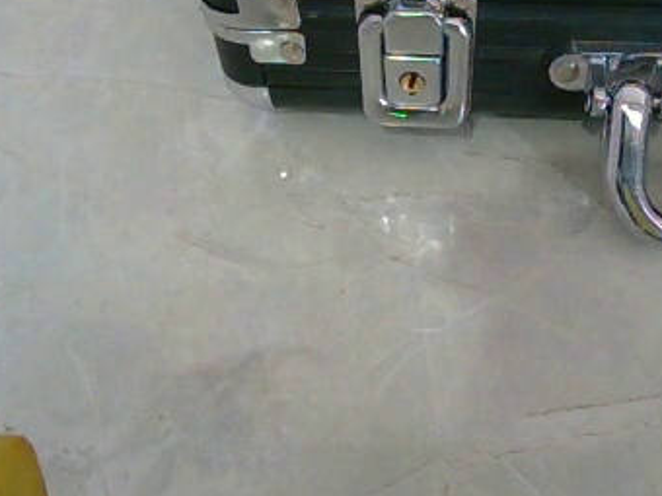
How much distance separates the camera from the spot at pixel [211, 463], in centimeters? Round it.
around 16 centimetres
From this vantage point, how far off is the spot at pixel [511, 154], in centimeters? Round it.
around 19 centimetres
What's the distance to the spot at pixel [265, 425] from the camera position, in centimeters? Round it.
around 16 centimetres
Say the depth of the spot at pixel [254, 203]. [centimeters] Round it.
around 19 centimetres
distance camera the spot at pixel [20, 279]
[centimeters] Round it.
around 19 centimetres
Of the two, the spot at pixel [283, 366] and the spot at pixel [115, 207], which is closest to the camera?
the spot at pixel [283, 366]
